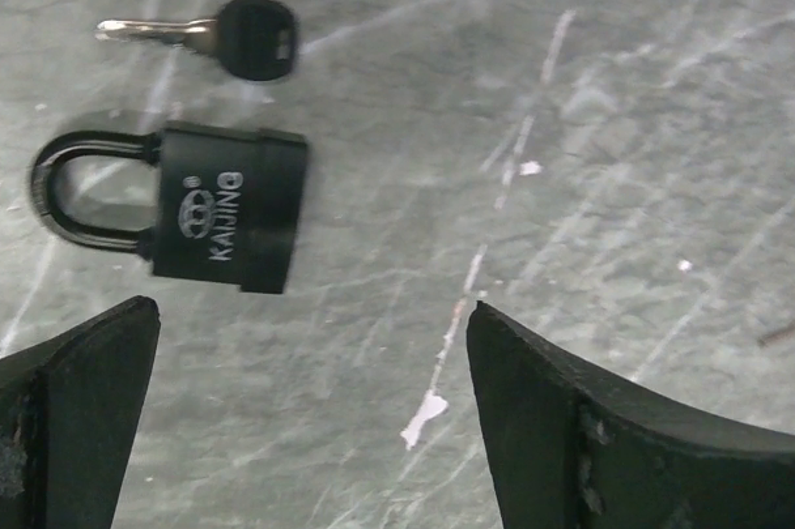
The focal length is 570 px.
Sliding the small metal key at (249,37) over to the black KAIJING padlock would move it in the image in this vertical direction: down.
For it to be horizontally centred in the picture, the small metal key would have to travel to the right.
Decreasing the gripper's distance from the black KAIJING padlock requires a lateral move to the left.
